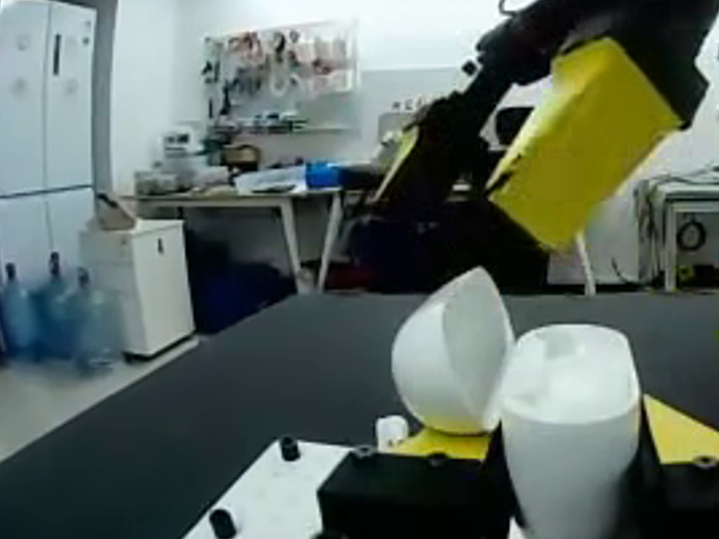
distance from camera to pixel (615, 135)? Report lengths in centimeters. -> About 9.8 cm.
How far is pixel (242, 529) from me, looking through this camera? Report lengths in centimeters. -> About 26.0 cm.
Identify whichever of pixel (596, 44) and pixel (199, 438) lies farther from the camera. -> Pixel (199, 438).
Based on this photo, what's the distance between pixel (242, 529) and pixel (312, 245)? Report lengths in centimeters. -> About 301.2 cm.
distance from camera to pixel (312, 245)? Report lengths in centimeters. -> About 325.4 cm.
quick q: pixel (248, 282) under 100 cm from the cam? Return a boolean. -> False
